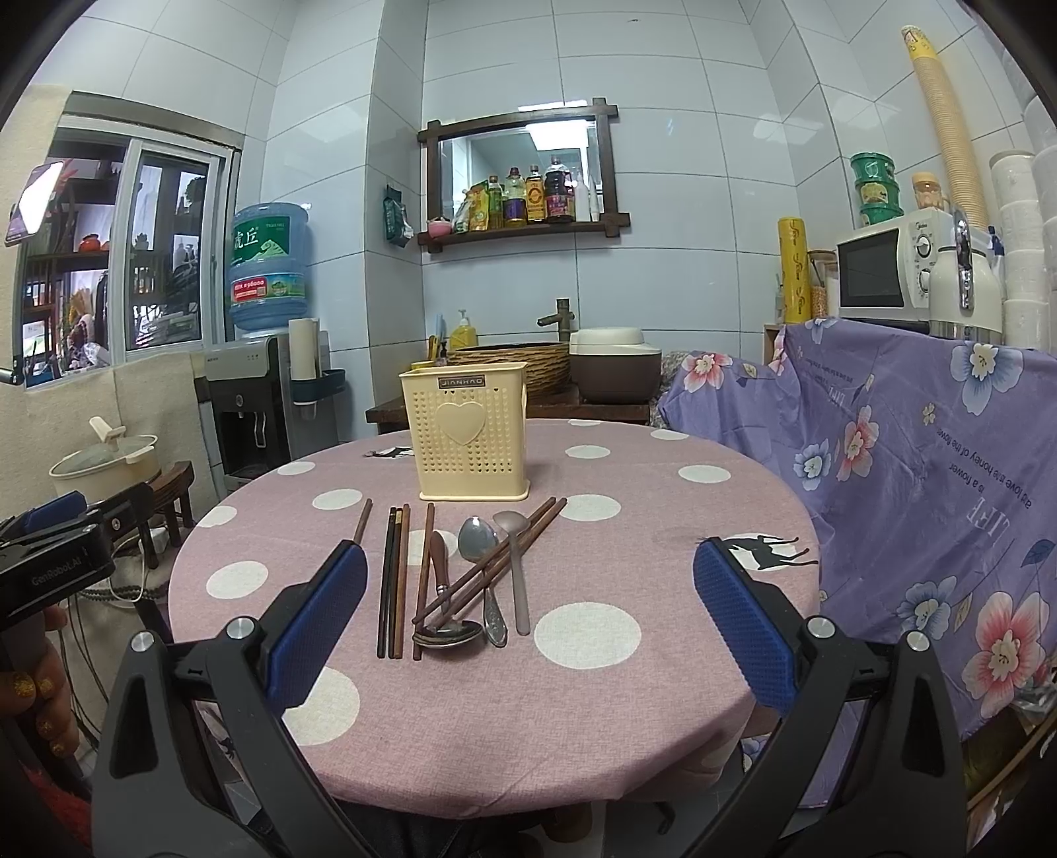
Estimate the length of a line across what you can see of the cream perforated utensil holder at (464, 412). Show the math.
Physical span: about 13.3 cm
Edge pixels: (411, 433), (524, 431)
Span in pixels = sqrt((524 - 411)^2 + (433 - 431)^2) = 113 px
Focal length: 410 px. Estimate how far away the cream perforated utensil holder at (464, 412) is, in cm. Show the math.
Depth = focal length * physical span / span in pixels = 410 * 13.3 / 113 = 48.3 cm
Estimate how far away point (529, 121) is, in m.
1.21
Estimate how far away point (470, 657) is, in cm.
22.8
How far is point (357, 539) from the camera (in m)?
0.38
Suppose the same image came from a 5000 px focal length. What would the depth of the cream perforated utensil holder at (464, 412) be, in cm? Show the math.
Depth = focal length * physical span / span in pixels = 5000 * 13.3 / 113 = 588.5 cm
